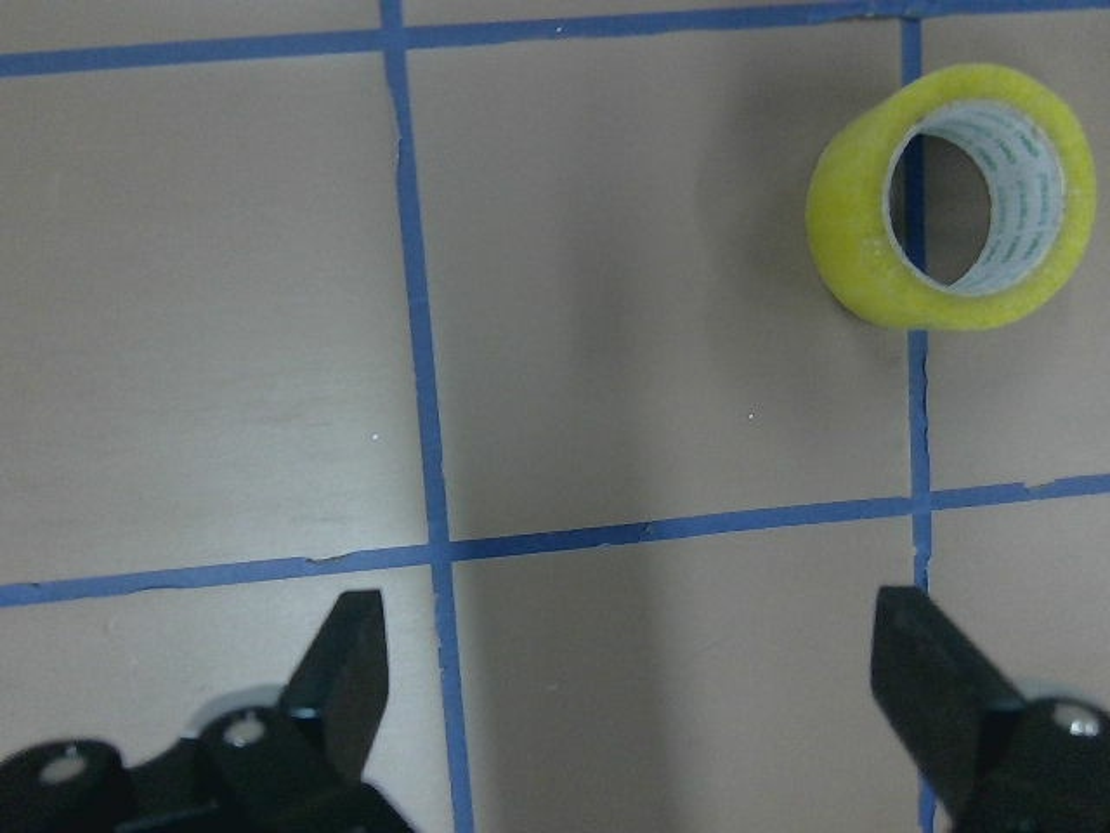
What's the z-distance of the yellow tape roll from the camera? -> Roughly 0.35 m.
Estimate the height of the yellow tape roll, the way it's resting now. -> I'd say 0.05 m.
